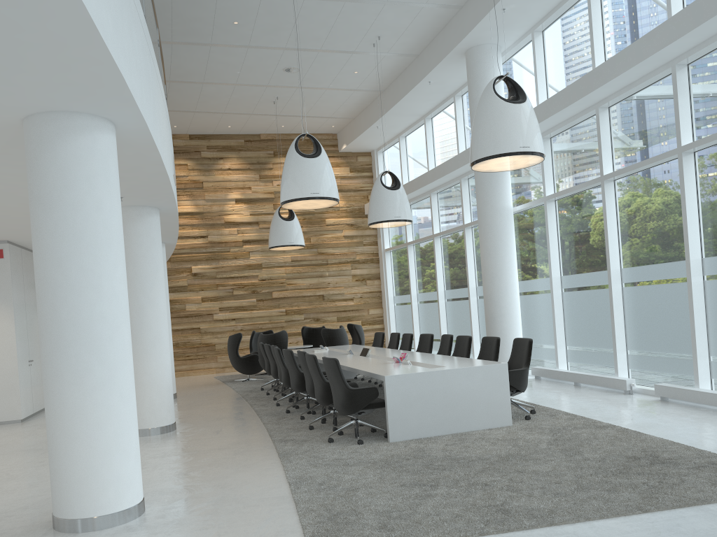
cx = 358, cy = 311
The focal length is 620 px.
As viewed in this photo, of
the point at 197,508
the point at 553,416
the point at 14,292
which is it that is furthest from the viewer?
the point at 14,292

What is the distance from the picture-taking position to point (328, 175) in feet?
29.4

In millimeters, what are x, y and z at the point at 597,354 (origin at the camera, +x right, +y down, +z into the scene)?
(3830, 696, 9945)

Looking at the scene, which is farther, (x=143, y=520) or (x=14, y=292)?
(x=14, y=292)

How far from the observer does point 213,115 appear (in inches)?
621

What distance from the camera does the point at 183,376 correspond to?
17075mm

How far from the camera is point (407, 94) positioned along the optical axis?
13732 mm

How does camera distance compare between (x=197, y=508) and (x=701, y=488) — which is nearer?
(x=701, y=488)

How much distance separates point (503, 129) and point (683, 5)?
302 cm

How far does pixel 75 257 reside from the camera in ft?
15.0

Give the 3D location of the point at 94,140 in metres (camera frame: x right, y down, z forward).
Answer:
(-1.99, -1.29, 4.68)

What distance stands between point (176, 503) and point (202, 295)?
12656 mm

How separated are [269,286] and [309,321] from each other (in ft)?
5.01

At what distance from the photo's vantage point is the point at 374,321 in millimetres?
18461

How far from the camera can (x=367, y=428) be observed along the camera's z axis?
7591mm

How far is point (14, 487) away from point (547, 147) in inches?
368

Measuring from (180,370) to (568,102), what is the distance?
12.2m

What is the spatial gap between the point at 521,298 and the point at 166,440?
23.8 ft

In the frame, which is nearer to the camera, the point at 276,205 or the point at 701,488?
the point at 701,488

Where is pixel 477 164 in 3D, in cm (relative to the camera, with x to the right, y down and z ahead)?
(140, -174, 734)

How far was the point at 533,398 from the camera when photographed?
9.07 meters

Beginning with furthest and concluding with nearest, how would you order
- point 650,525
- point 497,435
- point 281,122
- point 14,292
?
point 281,122 → point 14,292 → point 497,435 → point 650,525

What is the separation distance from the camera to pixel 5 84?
4006 mm
